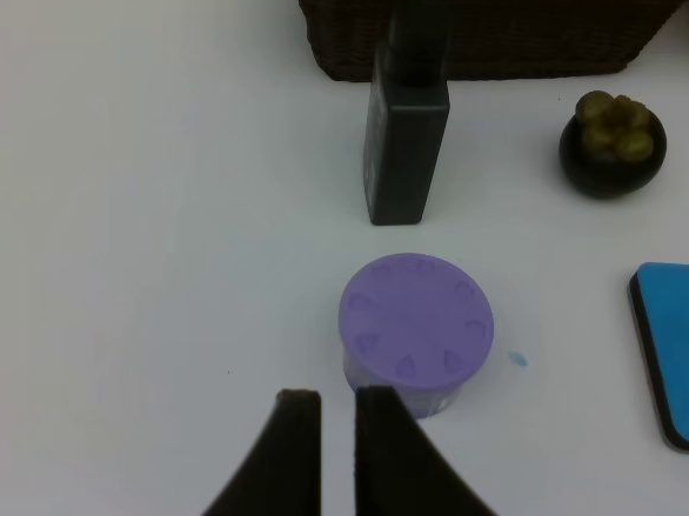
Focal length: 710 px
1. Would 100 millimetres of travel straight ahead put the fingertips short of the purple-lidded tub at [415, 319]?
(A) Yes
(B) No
A
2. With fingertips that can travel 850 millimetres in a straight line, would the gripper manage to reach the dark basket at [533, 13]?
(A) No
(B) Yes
B
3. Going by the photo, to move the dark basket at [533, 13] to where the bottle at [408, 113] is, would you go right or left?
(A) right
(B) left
B
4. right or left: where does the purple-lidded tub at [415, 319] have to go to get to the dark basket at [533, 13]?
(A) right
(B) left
A
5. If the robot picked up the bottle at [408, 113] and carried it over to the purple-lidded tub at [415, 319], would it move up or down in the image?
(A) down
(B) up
A
